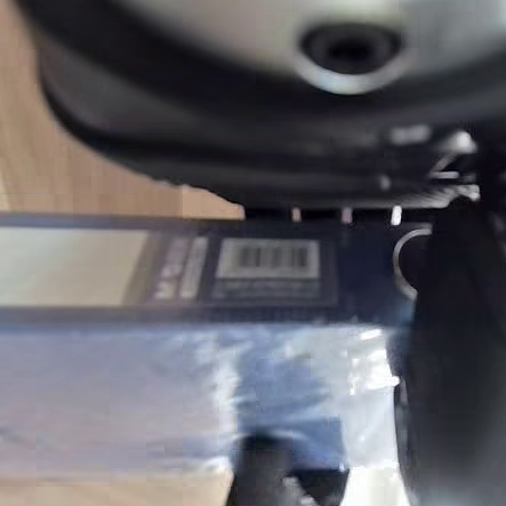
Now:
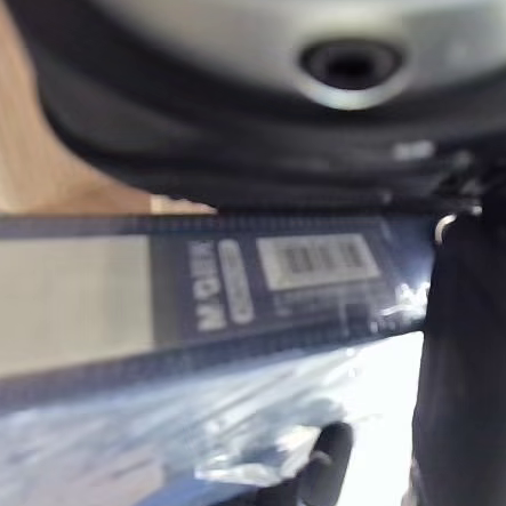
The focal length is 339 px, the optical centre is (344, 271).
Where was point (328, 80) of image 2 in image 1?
moved
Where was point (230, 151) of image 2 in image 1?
on the gripper
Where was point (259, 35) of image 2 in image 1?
moved
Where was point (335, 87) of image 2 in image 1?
moved
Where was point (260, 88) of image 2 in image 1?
moved
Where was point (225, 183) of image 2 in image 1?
on the gripper
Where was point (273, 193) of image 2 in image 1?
on the gripper
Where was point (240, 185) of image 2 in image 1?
on the gripper
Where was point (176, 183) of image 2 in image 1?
on the gripper
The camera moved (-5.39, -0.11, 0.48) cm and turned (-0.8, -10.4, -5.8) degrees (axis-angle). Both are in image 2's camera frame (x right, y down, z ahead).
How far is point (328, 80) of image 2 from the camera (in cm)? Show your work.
In image 1: it moved, so can't triangulate
Depth ~ 4.6 cm
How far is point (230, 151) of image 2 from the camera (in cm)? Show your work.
In image 1: it moves with the camera, so can't triangulate
Depth ~ 5.3 cm
